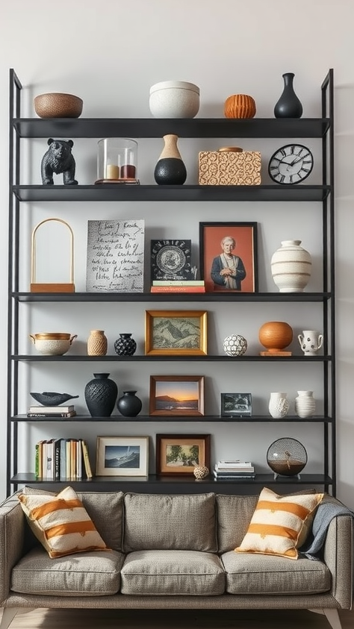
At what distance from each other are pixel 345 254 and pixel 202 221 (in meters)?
0.83

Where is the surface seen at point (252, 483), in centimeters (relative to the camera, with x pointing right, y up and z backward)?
(39, -89, -376)

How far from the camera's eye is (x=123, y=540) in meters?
3.62

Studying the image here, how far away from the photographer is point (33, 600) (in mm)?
3195

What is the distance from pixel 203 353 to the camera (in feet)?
13.0

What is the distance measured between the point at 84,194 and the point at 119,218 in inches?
10.6

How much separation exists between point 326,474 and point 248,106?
6.73ft

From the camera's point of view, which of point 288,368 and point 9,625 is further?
point 288,368

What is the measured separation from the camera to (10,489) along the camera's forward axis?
388 cm

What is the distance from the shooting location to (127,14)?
13.7 feet

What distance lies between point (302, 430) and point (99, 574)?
147 cm

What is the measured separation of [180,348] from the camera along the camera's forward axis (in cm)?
402

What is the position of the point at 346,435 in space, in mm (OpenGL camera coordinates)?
(955, -683, -4055)

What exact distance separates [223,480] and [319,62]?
2416 mm

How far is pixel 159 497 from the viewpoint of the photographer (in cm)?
366

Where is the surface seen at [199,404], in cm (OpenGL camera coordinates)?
(12, -50, -402)

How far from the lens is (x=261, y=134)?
13.3 feet

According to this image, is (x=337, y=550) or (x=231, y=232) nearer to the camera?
(x=337, y=550)

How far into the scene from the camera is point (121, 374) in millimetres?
4098

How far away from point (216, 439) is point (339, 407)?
2.35 ft
